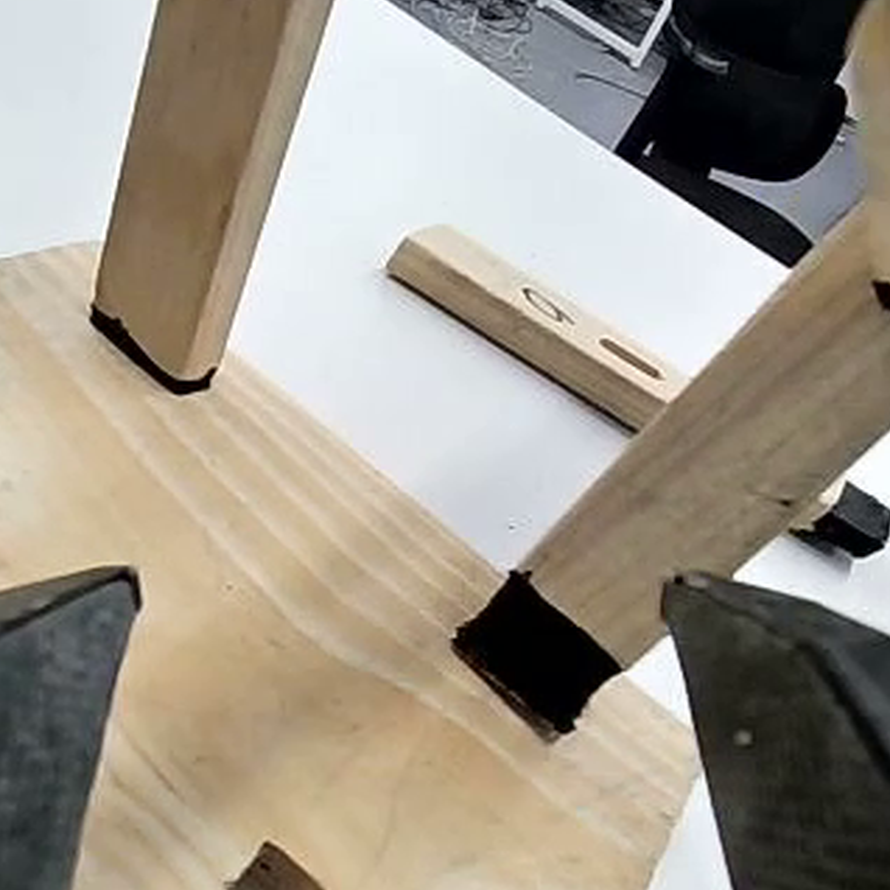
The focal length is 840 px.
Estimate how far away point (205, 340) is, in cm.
23.3
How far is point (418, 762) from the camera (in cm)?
18.4
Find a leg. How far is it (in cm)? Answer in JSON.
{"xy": [230, 54], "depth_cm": 19.4}
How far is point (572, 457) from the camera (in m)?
0.34
